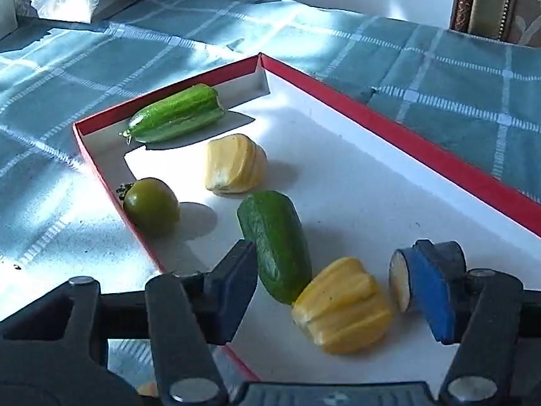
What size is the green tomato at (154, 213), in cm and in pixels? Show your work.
Actual size: about 3.8 cm
Opposite edges: (137, 179), (165, 234)
Apparent size = sqrt((165 - 137)^2 + (234 - 179)^2) = 62 px
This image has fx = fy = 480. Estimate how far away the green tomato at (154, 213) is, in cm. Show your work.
Depth = focal length * actual size / apparent size = 480 * 3.8 / 62 = 29.4 cm
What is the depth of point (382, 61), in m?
0.504
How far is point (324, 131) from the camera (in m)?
0.386
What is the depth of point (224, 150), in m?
0.317
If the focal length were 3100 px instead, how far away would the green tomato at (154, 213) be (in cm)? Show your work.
Depth = focal length * actual size / apparent size = 3100 * 3.8 / 62 = 190.0 cm
